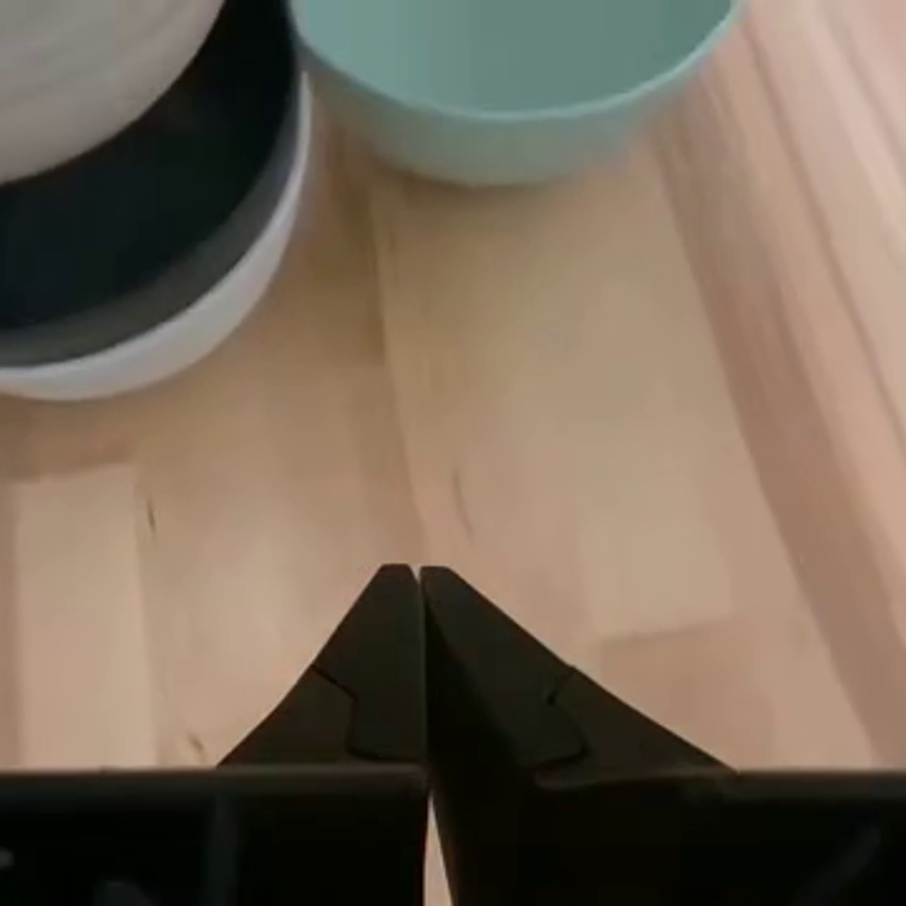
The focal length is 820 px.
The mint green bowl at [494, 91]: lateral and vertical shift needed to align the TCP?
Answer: right: 4.1 cm; up: 7.7 cm
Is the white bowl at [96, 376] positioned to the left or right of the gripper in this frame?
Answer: left
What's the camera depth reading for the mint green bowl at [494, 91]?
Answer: 29.5 cm
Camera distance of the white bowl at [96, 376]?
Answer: 22.0 cm
